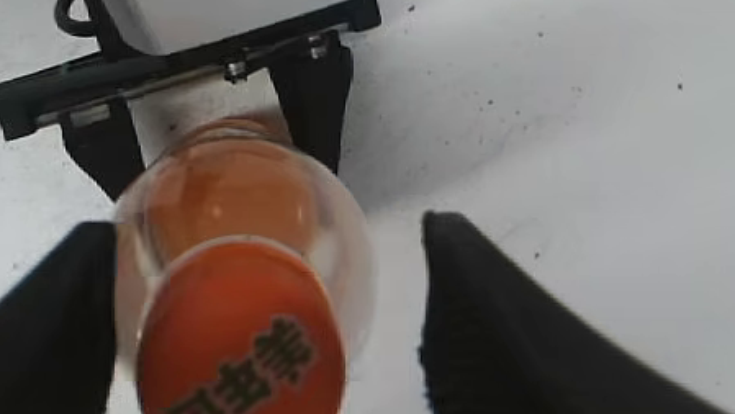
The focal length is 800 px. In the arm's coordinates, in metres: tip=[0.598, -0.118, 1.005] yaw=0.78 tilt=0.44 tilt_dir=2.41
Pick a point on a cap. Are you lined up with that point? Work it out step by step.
Cap: pixel (239, 382)
Spot straight below the gripper: (271, 284)
Offset right in the picture ≈ -0.005 m
Offset up in the picture ≈ -0.009 m
Picture right, in the arm's axes = (cos(yaw), sin(yaw)) = (cos(0.78), sin(0.78)) = (0.711, 0.703)
Picture up, in the arm's axes = (-sin(yaw), cos(yaw)) = (-0.703, 0.711)
Move = offset right × picture right + offset up × picture up = -0.005 × (0.711, 0.703) + (-0.009) × (-0.703, 0.711) = (0.003, -0.010) m
Target = tip + move = (0.598, -0.118) + (0.003, -0.010) = (0.601, -0.128) m
Distance to move = √(0.003² + (-0.010)²) = 0.010 m
Lined up (within 0.02 m)? 0.010 < 0.02, so yes
